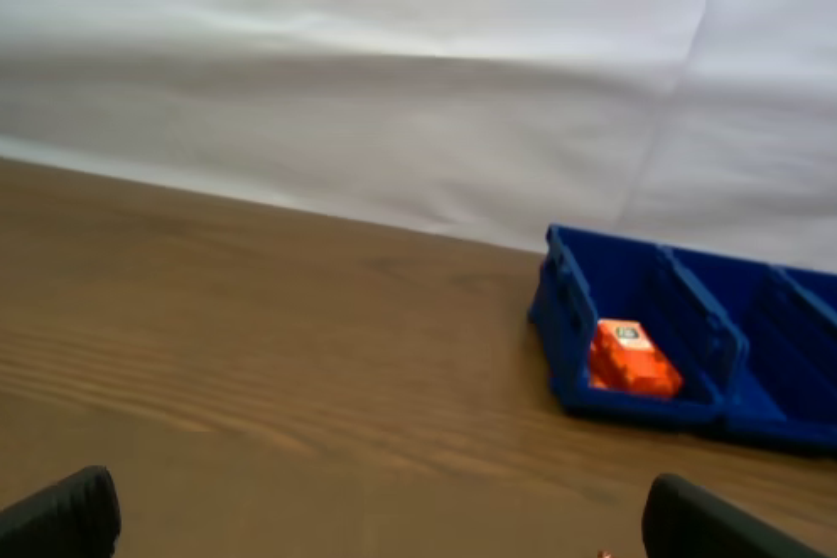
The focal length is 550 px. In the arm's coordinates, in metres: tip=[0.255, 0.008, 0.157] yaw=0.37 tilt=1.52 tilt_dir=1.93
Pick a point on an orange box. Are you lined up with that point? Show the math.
Orange box: pixel (630, 364)
Spot straight below the gripper: below the picture
Gap right in the picture ≈ 0.182 m
Gap up in the picture ≈ 0.247 m
Picture right, in the arm's axes = (cos(yaw), sin(yaw)) = (cos(0.37), sin(0.37)) = (0.932, 0.362)
Picture up, in the arm's axes = (-sin(yaw), cos(yaw)) = (-0.362, 0.932)
Move = gap right × picture right + gap up × picture up = 0.182 × (0.932, 0.362) + 0.247 × (-0.362, 0.932) = (0.080, 0.296) m
Goal = tip + move = (0.255, 0.008) + (0.080, 0.296) = (0.335, 0.304) m
Distance to move = √(0.080² + 0.296²) = 0.307 m
Lined up (within 0.02 m)? 0.307 ≥ 0.02, so no
